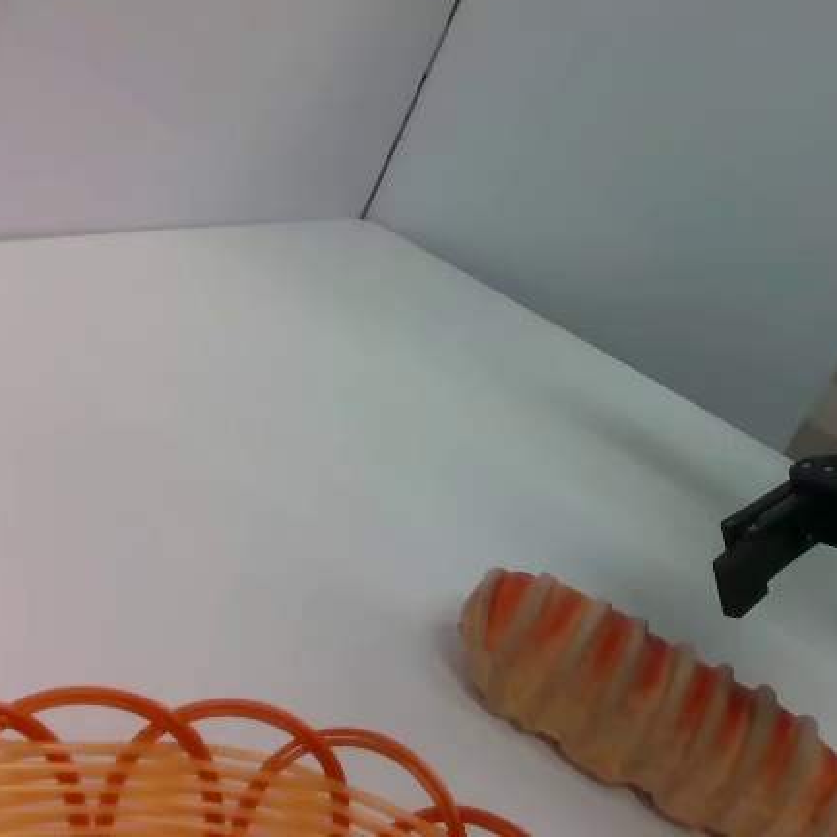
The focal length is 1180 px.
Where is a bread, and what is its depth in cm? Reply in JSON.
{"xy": [657, 702], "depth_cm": 35.8}
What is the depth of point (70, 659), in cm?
31.3
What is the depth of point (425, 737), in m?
0.350
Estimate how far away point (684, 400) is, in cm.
78.8
